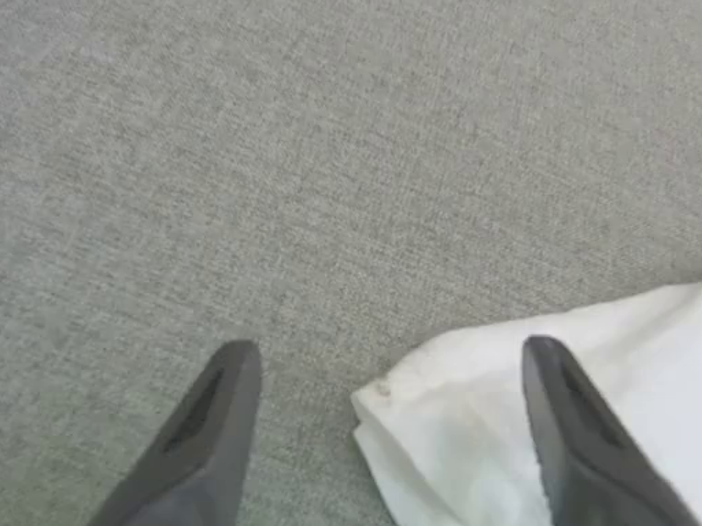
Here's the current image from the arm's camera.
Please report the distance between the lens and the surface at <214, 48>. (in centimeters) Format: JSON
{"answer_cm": 16.7}
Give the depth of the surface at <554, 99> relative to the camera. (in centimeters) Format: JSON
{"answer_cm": 19.1}
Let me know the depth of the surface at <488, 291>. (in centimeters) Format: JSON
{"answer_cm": 15.0}
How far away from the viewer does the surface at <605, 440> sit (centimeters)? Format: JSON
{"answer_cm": 8.1}
